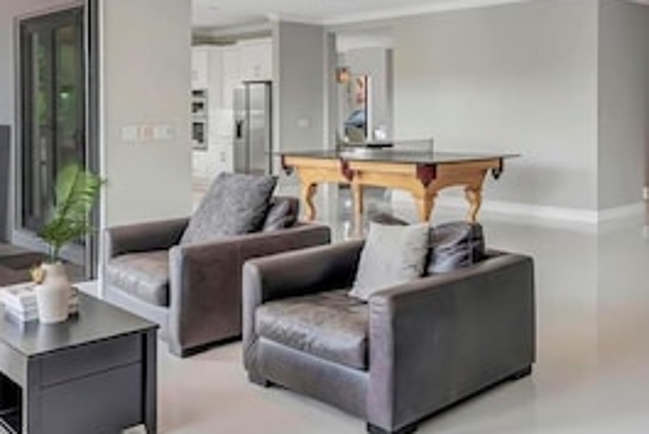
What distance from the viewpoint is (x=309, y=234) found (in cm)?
418

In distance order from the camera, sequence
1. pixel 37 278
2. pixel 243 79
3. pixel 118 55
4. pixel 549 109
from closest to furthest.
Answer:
pixel 37 278 < pixel 118 55 < pixel 549 109 < pixel 243 79

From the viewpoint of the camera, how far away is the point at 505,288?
321 cm

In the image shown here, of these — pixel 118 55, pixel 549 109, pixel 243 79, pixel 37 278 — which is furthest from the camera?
pixel 243 79

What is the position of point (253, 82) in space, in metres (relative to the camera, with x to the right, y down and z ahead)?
(-1.03, -2.10, 11.36)

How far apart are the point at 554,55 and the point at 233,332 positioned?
17.8 ft

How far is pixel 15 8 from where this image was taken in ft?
17.2

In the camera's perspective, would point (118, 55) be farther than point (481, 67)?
No

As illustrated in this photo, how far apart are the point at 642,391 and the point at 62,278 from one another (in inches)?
98.6

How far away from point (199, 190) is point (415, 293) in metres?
9.19

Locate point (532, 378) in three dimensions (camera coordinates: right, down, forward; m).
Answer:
(0.99, 0.75, 3.43)

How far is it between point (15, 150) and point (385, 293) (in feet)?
11.7

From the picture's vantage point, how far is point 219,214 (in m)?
4.40

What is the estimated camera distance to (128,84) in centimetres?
556

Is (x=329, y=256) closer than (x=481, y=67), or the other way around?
(x=329, y=256)

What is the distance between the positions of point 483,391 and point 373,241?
32.8 inches

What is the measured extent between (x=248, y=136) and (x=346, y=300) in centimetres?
839

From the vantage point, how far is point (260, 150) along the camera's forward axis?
11.3 m

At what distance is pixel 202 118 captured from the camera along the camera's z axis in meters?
12.9

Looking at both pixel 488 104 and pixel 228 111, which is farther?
pixel 228 111

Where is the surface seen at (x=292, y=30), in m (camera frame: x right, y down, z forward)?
(-0.42, -2.72, 10.56)

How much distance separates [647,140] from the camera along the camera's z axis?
8.56 m

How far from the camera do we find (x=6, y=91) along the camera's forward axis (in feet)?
17.4
